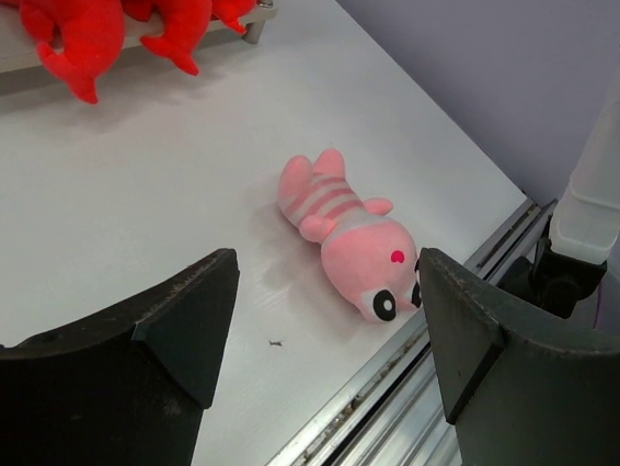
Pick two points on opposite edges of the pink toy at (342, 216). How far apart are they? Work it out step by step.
True size ≈ 19.1 cm
Edges: (300, 156), (408, 309)
Apparent size = sqrt((408 - 300)^2 + (309 - 156)^2) = 187 px
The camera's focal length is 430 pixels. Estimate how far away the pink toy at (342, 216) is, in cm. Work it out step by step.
Depth = focal length * true size / apparent size = 430 * 19.1 / 187 = 43.9 cm
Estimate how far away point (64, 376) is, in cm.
5.7
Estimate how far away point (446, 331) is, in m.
0.111
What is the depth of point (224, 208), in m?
0.455
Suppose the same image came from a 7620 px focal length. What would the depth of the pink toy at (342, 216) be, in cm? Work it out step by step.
Depth = focal length * true size / apparent size = 7620 * 19.1 / 187 = 778.3 cm
